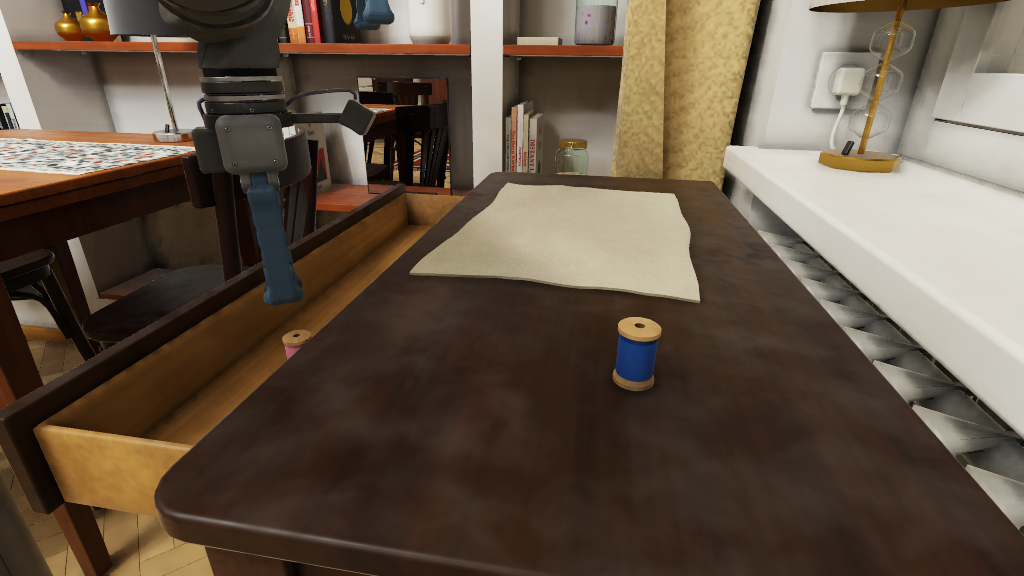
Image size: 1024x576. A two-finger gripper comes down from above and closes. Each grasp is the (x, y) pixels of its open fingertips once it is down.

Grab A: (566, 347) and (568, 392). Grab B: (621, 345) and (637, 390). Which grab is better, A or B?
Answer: B

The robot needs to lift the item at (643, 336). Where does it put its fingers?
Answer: [[597, 360], [672, 372]]

